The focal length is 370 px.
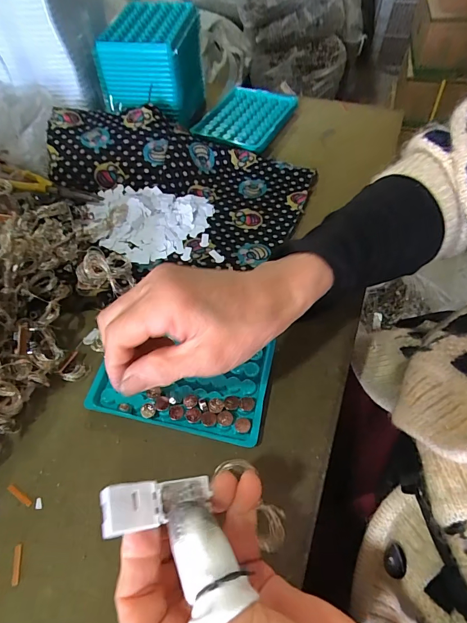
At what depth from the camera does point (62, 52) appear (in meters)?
0.419

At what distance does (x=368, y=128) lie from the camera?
52.6cm

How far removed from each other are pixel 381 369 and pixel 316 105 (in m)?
0.392

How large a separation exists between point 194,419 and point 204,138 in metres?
0.336

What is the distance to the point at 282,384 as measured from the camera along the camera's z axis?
288 millimetres

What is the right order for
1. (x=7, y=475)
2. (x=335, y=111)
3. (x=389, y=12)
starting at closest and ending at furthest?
(x=7, y=475), (x=335, y=111), (x=389, y=12)

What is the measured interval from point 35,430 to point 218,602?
200 mm

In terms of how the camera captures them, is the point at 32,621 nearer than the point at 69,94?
Yes

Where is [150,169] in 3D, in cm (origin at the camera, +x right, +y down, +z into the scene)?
(-9.2, -14.9, 40.5)

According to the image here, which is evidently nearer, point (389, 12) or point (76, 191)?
point (76, 191)

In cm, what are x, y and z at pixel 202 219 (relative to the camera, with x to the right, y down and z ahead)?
(-3.6, -9.3, 39.5)

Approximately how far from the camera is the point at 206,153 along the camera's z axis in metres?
0.434

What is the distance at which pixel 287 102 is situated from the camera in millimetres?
525

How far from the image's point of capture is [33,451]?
0.827 feet

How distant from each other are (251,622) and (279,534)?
78 millimetres

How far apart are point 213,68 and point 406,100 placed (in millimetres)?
738

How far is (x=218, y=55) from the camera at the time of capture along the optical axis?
1493 millimetres

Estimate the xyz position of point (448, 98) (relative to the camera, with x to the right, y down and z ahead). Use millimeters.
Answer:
(769, -757, 1481)

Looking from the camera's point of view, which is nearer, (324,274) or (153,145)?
(324,274)

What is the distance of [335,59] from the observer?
143.0cm

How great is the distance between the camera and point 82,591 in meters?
0.199

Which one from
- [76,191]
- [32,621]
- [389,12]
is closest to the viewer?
[32,621]

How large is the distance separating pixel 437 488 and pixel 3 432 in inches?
11.29
